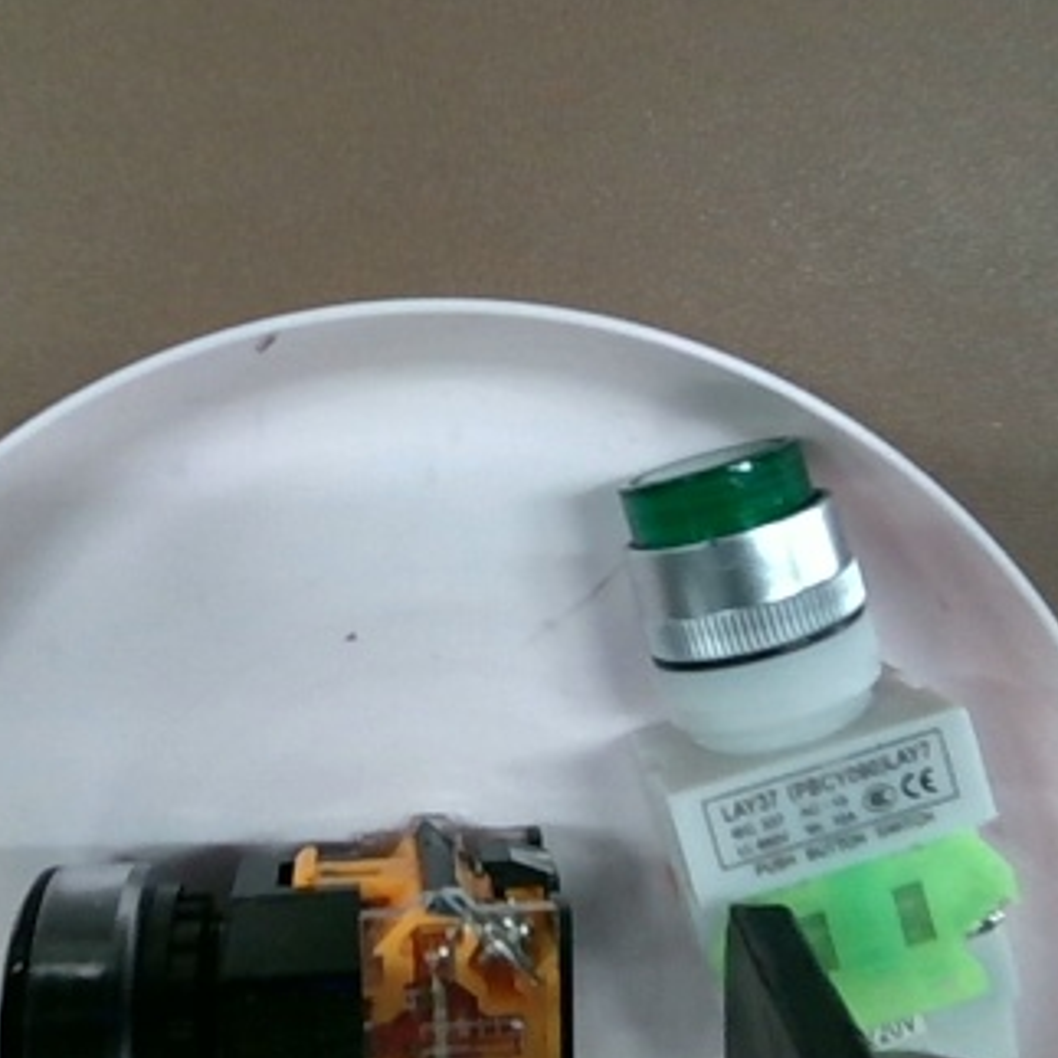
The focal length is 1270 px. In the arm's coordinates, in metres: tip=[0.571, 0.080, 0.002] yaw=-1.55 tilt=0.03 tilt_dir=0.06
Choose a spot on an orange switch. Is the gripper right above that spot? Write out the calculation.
Orange switch: pixel (280, 1003)
Where the gripper would land: (360, 940)
Gap right in the picture ≈ -0.008 m
Gap up in the picture ≈ 0.000 m
Picture right, in the arm's axes = (cos(yaw), sin(yaw)) = (cos(-1.55), sin(-1.55)) = (0.021, -1.000)
Picture up, in the arm's axes = (-sin(yaw), cos(yaw)) = (1.000, 0.021)
Move = gap right × picture right + gap up × picture up = -0.008 × (0.021, -1.000) + 0.000 × (1.000, 0.021) = (0.000, 0.008) m
New position = tip + move = (0.571, 0.080) + (0.000, 0.008) = (0.571, 0.088) m
Length of the move = √(0.000² + 0.008²) = 0.008 m
Lined up (within 0.02 m)? 0.008 < 0.02, so yes
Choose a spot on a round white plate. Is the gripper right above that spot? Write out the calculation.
Round white plate: pixel (368, 512)
Where the gripper would land: (360, 940)
Gap right in the picture ≈ 0.002 m
Gap up in the picture ≈ 0.055 m
Picture right, in the arm's axes = (cos(yaw), sin(yaw)) = (cos(-1.55), sin(-1.55)) = (0.021, -1.000)
Picture up, in the arm's axes = (-sin(yaw), cos(yaw)) = (1.000, 0.021)
Move = gap right × picture right + gap up × picture up = 0.002 × (0.021, -1.000) + 0.055 × (1.000, 0.021) = (0.055, -0.001) m
New position = tip + move = (0.571, 0.080) + (0.055, -0.001) = (0.626, 0.079) m
Length of the move = √(0.055² + (-0.001)²) = 0.055 m
Lined up (within 0.02 m)? 0.055 ≥ 0.02, so no
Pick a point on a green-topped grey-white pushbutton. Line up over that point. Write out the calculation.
Green-topped grey-white pushbutton: pixel (791, 712)
Where the gripper would land: (360, 940)
Gap right in the picture ≈ 0.053 m
Gap up in the picture ≈ 0.032 m
Picture right, in the arm's axes = (cos(yaw), sin(yaw)) = (cos(-1.55), sin(-1.55)) = (0.021, -1.000)
Picture up, in the arm's axes = (-sin(yaw), cos(yaw)) = (1.000, 0.021)
Move = gap right × picture right + gap up × picture up = 0.053 × (0.021, -1.000) + 0.032 × (1.000, 0.021) = (0.033, -0.052) m
New position = tip + move = (0.571, 0.080) + (0.033, -0.052) = (0.604, 0.028) m
Length of the move = √(0.033² + (-0.052)²) = 0.062 m
Lined up already (within 0.02 m)? 0.062 ≥ 0.02, so no
